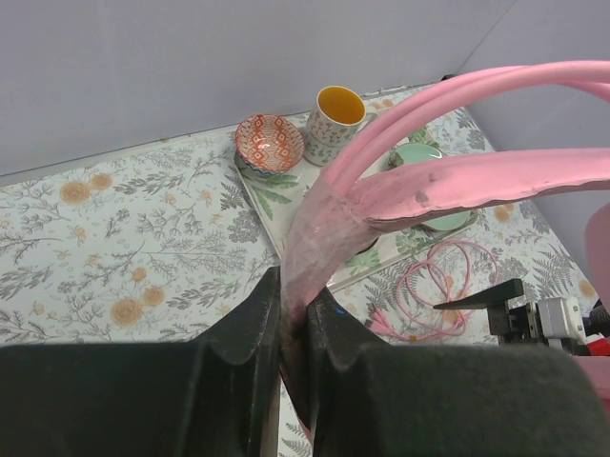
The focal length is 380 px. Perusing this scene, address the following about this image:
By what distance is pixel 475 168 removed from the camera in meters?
0.106

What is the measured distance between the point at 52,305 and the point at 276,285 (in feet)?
1.629

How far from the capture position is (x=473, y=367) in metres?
0.033

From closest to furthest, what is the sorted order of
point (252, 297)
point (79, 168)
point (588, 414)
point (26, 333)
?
point (588, 414), point (252, 297), point (26, 333), point (79, 168)

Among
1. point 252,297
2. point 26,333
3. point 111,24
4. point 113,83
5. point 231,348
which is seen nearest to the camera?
point 231,348

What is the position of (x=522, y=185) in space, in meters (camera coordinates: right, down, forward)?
(0.062, -0.013, 0.102)

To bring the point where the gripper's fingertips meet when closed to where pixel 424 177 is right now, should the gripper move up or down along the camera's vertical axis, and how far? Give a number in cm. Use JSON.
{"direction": "up", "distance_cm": 3.4}

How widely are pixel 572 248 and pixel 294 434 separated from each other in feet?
2.464

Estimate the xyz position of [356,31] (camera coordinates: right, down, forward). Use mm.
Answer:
(105, -352, 653)

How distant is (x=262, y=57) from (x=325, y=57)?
0.435 ft

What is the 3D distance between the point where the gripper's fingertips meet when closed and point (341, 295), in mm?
485

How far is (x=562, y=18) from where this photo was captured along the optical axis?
732 mm

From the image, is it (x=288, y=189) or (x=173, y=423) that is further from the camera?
(x=288, y=189)

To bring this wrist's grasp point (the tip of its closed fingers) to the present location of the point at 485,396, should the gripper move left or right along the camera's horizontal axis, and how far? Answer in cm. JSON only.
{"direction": "right", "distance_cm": 1.7}

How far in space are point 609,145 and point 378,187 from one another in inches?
34.39

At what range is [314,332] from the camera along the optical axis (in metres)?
0.088

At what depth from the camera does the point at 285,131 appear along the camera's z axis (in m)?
0.667

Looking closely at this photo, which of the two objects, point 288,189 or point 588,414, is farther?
point 288,189

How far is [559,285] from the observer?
2.543 feet

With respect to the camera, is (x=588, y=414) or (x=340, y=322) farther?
(x=340, y=322)

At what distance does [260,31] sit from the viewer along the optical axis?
554mm

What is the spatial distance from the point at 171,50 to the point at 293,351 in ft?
1.715

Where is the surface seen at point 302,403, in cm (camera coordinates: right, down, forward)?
(0.1, 5.0, 10.9)

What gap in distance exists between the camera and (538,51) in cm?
78.4

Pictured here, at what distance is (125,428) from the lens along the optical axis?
30 mm

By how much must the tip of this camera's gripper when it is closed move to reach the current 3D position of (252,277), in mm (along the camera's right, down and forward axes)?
(-70, 54, 438)

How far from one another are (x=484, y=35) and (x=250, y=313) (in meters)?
1.006
